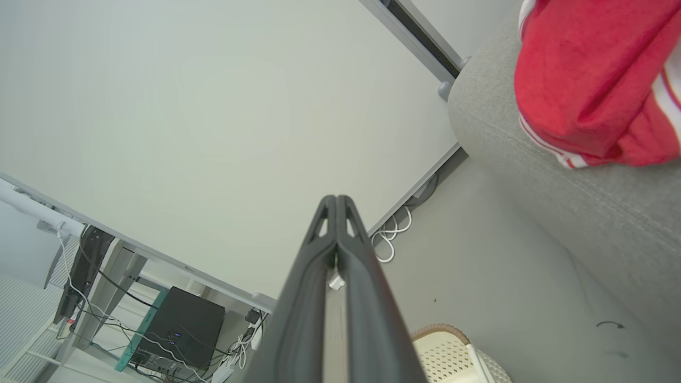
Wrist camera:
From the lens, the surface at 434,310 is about 62.4 centimetres away.
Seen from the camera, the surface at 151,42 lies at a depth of 58.9 centimetres.
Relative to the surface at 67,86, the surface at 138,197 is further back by 15.7 centimetres.
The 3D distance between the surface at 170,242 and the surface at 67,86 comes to 51.2 centimetres.
